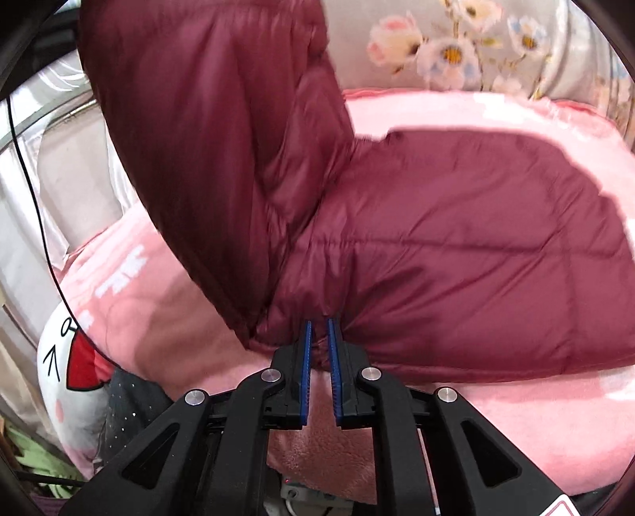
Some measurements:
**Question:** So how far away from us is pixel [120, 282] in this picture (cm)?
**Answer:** Close to 26.5 centimeters.

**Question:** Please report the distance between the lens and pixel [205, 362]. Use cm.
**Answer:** The camera is 14.2 centimeters from pixel [205, 362].

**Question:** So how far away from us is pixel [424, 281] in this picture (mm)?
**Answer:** About 108 millimeters.

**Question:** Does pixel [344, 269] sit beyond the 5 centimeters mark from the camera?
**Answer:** yes

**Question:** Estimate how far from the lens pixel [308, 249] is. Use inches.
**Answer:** Estimated at 5.4 inches.

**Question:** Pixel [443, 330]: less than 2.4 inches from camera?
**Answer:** no

